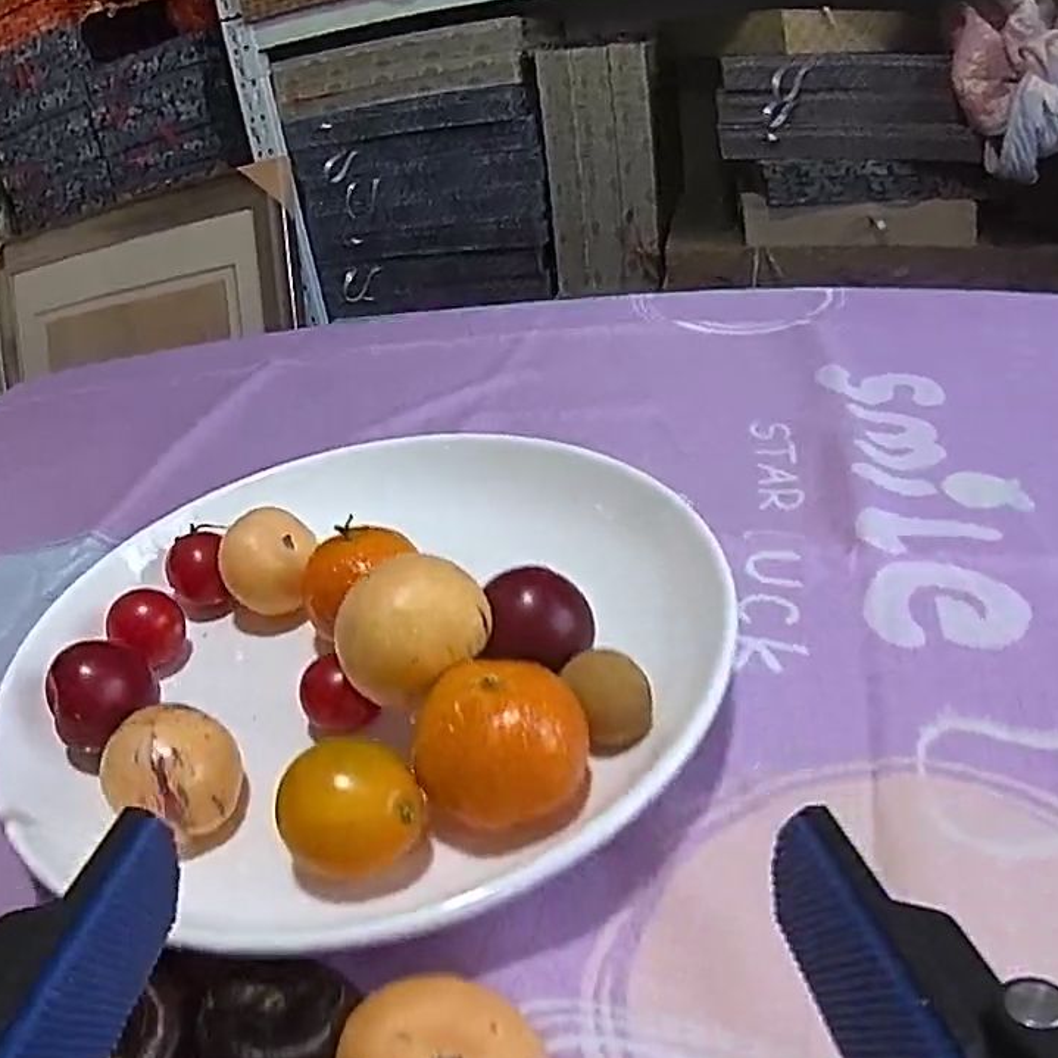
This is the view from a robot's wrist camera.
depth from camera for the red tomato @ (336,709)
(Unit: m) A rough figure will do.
0.28 m.
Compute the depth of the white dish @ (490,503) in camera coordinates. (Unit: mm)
382 mm.
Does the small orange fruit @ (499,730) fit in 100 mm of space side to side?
Yes.
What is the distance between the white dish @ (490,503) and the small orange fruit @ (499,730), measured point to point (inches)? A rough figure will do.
7 in.
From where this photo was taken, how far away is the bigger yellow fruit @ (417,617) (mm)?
256 mm.
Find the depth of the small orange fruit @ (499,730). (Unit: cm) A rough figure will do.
23 cm.
